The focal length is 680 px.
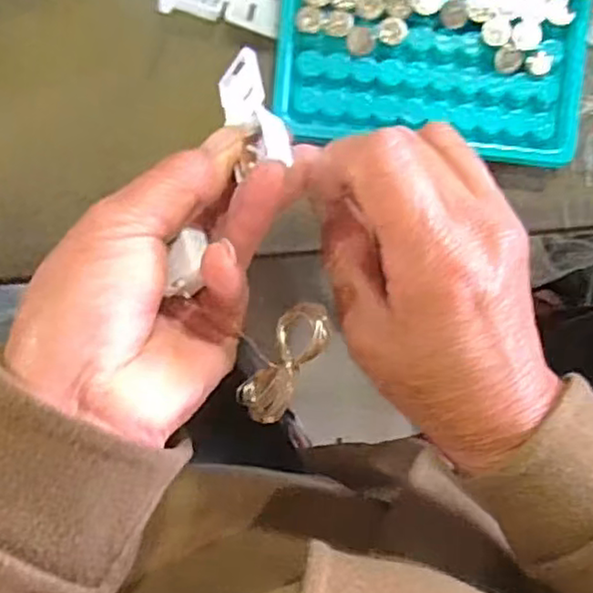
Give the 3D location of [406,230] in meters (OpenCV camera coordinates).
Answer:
(0.034, -0.020, 0.211)

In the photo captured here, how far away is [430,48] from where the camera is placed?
0.30m

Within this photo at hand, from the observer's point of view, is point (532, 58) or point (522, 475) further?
point (532, 58)

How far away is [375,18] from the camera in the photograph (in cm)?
29.9

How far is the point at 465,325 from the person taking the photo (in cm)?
22.0

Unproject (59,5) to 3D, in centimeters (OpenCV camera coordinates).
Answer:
(-10.1, -12.4, 31.3)

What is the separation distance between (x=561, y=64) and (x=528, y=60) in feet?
0.05

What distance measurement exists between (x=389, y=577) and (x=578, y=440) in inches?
3.42

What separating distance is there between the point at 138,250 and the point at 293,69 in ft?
0.40

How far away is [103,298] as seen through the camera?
214mm

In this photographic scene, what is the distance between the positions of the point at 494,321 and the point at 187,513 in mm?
253

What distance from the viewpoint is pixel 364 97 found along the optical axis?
0.991ft

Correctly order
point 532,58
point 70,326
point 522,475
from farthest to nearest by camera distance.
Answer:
point 532,58 > point 522,475 > point 70,326

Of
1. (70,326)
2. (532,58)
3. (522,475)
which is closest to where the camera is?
(70,326)

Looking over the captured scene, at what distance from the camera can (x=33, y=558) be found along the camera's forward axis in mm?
213

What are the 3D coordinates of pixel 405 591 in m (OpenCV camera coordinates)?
(0.037, 0.100, 0.218)

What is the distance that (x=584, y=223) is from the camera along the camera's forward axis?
0.999 feet

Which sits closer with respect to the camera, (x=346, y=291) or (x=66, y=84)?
(x=346, y=291)

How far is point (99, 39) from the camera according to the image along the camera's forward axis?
12.30 inches

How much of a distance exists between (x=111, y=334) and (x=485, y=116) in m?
0.19

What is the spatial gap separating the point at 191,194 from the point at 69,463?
0.10 metres

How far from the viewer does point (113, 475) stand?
21.5 centimetres

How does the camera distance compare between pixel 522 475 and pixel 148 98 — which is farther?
pixel 148 98
